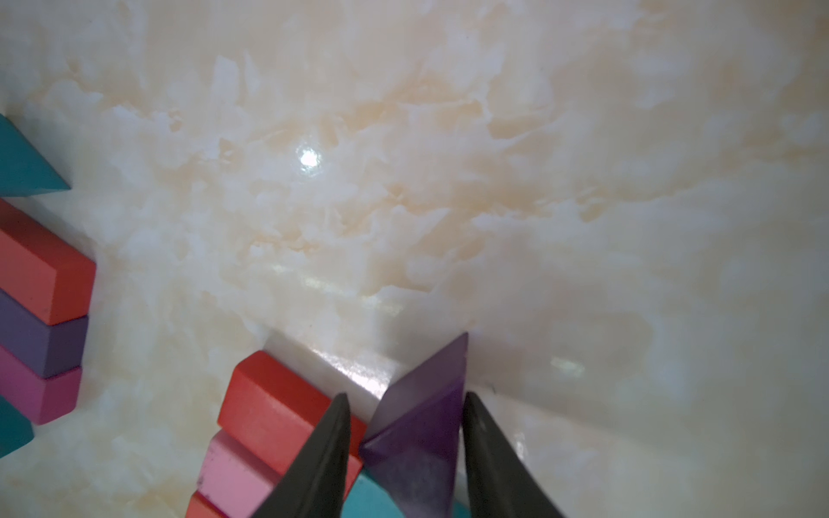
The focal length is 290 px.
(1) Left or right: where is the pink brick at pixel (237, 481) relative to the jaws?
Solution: Left, as far as I can tell.
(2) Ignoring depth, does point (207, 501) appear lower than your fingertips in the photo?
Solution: Yes.
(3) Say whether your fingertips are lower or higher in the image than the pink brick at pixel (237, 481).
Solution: In the image, the fingertips appear higher than the pink brick at pixel (237, 481).
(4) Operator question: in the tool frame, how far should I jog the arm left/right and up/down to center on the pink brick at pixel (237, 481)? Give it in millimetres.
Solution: The sideways and vertical offset from the gripper's axis to the pink brick at pixel (237, 481) is 71 millimetres left and 48 millimetres down.
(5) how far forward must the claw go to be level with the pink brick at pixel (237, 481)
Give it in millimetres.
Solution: The pink brick at pixel (237, 481) is 5 millimetres ahead.
